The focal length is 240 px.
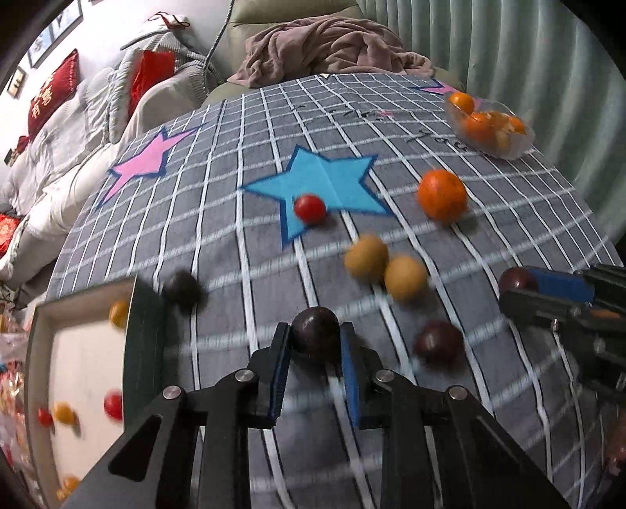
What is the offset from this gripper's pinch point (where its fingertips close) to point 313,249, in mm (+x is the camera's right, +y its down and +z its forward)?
(-1, -47, 29)

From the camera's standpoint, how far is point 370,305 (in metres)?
0.135

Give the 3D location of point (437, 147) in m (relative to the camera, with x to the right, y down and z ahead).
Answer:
(0.134, -0.132, 0.217)

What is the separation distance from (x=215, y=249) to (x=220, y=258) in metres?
0.011

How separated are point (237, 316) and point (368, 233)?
0.102 meters

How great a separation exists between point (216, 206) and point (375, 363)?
179mm

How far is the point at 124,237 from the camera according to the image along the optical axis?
199mm

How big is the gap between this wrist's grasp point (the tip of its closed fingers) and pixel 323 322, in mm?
21

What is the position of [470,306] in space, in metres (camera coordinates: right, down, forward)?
(0.095, 0.024, 0.125)

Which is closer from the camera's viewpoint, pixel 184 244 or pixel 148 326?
pixel 148 326

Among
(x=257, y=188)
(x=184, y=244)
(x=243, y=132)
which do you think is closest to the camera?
(x=184, y=244)

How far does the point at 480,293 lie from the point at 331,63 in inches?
33.91

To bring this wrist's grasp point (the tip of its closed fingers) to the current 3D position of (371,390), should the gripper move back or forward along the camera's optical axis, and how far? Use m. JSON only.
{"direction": "back", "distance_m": 0.056}

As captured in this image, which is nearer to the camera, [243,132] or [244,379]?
[244,379]

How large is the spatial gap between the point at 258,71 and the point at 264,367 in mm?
834

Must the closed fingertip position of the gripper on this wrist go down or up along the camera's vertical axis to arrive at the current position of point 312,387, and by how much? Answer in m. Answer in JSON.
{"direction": "down", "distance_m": 0.027}

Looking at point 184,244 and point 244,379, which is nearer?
point 244,379

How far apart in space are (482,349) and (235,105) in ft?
1.625

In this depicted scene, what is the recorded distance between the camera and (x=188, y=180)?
0.752 ft

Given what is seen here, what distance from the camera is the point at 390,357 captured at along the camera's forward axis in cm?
11.8

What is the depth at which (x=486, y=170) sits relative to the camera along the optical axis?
19.5cm

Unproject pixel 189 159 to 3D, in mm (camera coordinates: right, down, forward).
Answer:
(-163, -139, 258)

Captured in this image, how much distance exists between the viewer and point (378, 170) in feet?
0.657

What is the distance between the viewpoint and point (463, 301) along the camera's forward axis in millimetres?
128

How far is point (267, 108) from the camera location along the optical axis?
1.046 ft

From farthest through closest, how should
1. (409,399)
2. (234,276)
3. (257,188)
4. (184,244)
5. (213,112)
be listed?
1. (213,112)
2. (257,188)
3. (184,244)
4. (234,276)
5. (409,399)

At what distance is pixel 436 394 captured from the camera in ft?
0.226
